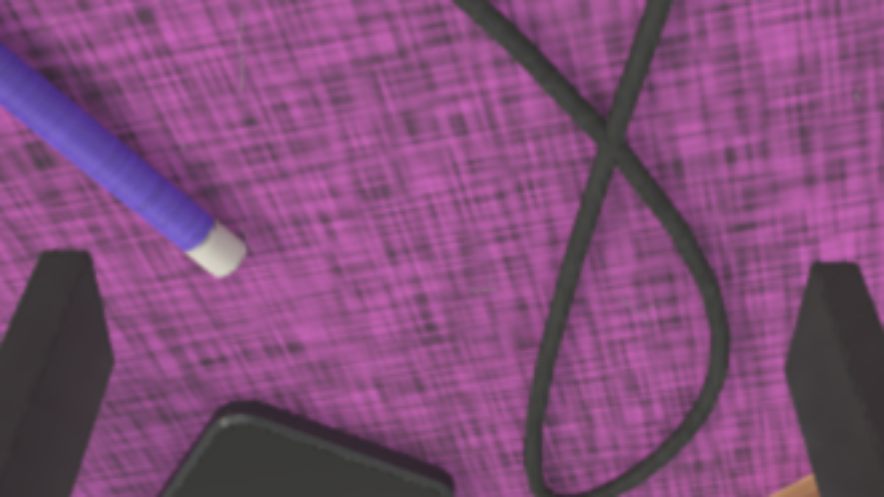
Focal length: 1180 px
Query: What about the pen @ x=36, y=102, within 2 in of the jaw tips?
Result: nope
